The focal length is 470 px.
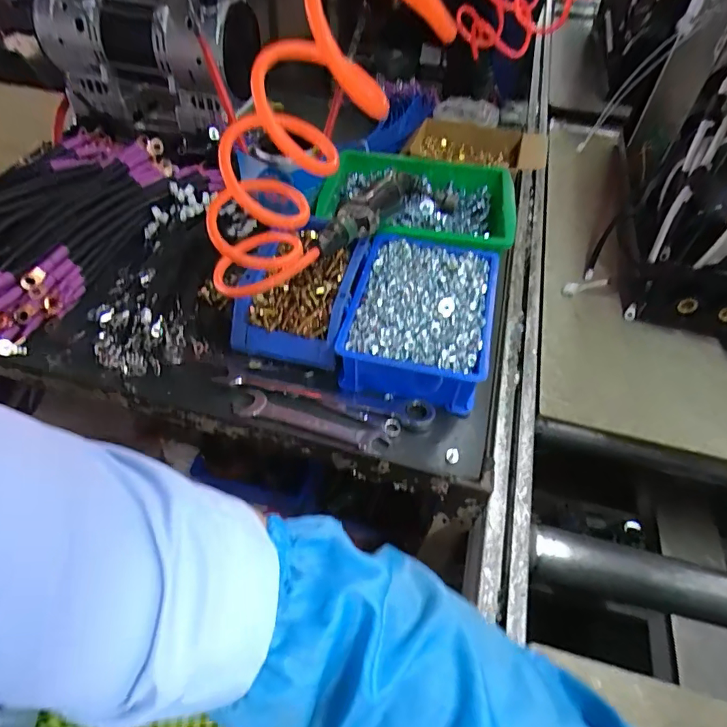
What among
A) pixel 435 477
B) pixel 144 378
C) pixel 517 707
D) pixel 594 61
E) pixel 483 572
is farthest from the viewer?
pixel 594 61

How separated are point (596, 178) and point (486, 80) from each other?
0.26 meters

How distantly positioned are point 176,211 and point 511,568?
23.38 inches

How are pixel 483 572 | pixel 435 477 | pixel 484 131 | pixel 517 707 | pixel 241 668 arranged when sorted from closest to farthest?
pixel 241 668
pixel 517 707
pixel 483 572
pixel 435 477
pixel 484 131

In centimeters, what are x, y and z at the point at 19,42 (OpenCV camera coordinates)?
(-150.5, -140.4, 206.2)

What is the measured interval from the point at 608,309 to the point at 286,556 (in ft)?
1.76

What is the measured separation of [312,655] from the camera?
0.627ft

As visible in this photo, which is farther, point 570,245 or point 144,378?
point 570,245

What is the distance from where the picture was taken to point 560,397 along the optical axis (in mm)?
517

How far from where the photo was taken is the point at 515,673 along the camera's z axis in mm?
218

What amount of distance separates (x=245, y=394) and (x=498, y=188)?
43.9 cm

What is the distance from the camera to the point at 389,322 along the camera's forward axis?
18.28 inches

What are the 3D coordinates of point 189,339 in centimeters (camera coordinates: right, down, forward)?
(-19.6, -2.7, 53.1)

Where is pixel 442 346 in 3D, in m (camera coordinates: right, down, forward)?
(0.077, -0.016, 0.456)

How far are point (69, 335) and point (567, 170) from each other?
31.43 inches

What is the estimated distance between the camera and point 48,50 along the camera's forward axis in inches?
28.31

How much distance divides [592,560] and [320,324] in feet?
1.11

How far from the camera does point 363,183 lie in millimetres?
655

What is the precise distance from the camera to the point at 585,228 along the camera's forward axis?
0.73 m

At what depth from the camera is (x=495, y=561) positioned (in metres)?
0.41

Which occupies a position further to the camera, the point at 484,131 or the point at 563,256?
the point at 484,131

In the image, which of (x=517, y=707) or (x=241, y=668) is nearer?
(x=241, y=668)

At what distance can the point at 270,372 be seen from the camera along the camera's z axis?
0.51 metres
